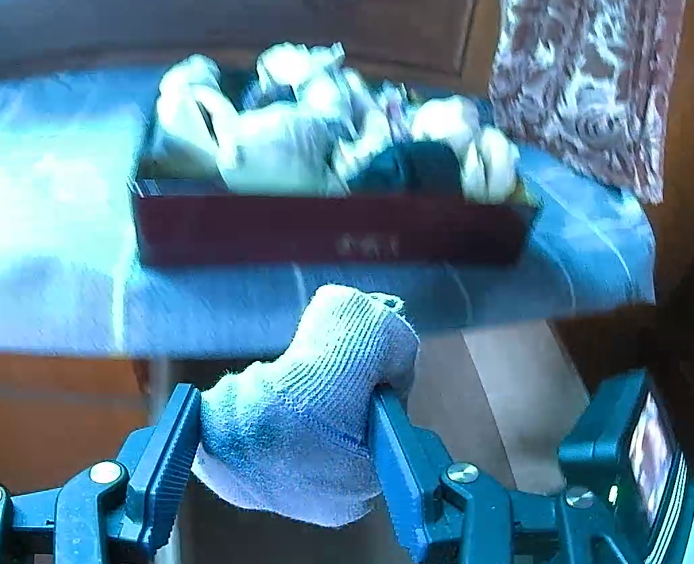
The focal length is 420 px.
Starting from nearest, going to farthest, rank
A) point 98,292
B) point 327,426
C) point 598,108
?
point 327,426 → point 98,292 → point 598,108

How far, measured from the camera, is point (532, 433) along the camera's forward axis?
0.341m

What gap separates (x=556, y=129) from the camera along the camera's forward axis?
1.777 ft

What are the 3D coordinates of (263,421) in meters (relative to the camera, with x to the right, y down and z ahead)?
(-0.021, 0.037, 0.103)

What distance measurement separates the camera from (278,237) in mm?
249

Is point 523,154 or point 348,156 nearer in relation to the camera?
point 348,156

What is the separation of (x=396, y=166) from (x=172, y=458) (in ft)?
0.751

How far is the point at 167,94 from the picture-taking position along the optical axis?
30.9 cm

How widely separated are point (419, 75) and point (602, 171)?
332 mm

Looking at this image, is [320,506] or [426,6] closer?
[320,506]

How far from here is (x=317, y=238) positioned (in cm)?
25.7

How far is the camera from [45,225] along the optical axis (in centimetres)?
23.0

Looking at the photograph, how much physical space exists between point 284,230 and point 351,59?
47.3 centimetres

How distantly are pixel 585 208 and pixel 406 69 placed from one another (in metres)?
0.373

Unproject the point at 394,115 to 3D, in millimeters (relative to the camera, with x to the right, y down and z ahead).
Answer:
(52, -167, 395)

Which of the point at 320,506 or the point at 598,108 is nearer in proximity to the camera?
the point at 320,506

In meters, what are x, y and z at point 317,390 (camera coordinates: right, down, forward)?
(-0.007, 0.028, 0.105)

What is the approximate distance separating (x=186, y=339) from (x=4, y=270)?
0.136 metres

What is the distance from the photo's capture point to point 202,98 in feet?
1.011

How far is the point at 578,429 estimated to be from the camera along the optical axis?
150 millimetres

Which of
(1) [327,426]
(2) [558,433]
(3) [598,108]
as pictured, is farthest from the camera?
(3) [598,108]

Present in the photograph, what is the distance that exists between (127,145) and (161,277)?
0.193 m

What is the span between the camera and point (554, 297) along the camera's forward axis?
0.302 m
